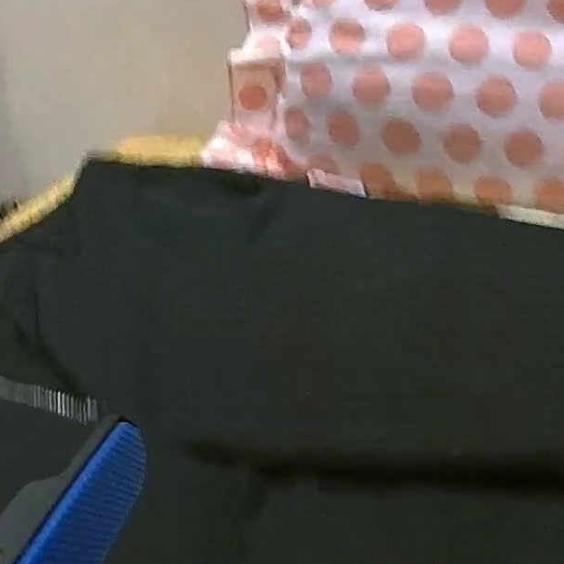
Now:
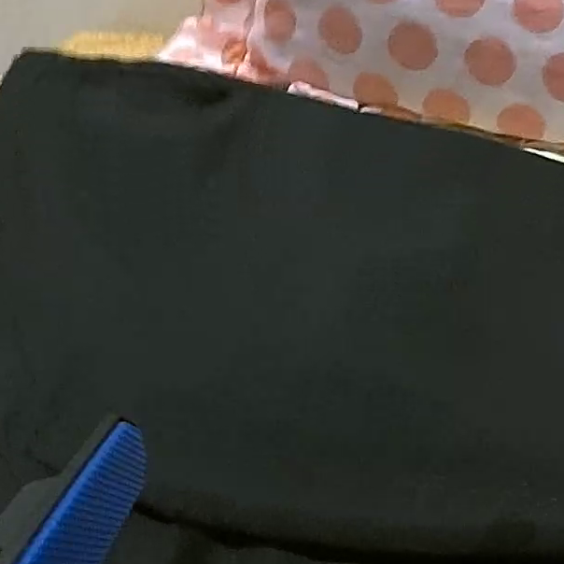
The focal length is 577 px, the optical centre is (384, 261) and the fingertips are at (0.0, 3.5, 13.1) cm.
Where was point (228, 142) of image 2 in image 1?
[264, 225]
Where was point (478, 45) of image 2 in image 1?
[451, 131]
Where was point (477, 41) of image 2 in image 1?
[450, 128]
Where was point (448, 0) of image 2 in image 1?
[424, 98]
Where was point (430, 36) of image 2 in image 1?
[413, 128]
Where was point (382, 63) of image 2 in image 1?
[378, 152]
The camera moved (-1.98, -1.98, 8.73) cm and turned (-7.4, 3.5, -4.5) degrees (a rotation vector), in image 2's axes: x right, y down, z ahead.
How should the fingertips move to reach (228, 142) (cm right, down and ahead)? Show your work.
Same point in image 1: (264, 225)
Lens distortion: small
With the camera's turn undone = (264, 225) rotated by (7.4, -3.5, 4.5) degrees = (231, 137)
Shift in y = 137 - 142 = -5 px, too small to triangulate
Estimated depth ≈ 27.0 cm
Right of the camera ≈ -7.6 cm
Down from the camera ≈ -5.8 cm
Offset = (right, down, depth) - fingertips = (-7.6, -5.8, 27.0) - (0.0, 3.5, 13.1) = (-7.6, -9.3, 13.9) cm
Would the fingertips close on that exact spot? no
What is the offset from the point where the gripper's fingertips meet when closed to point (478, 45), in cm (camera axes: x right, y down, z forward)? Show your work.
Same point in image 1: (451, 131)
Lens distortion: too large to triangulate
Estimated depth ≈ 30.3 cm
Right of the camera ≈ 5.3 cm
Down from the camera ≈ -12.1 cm
Offset = (right, down, depth) - fingertips = (5.3, -12.1, 30.3) - (0.0, 3.5, 13.1) = (5.3, -15.6, 17.2) cm
Would the fingertips close on that exact spot? no
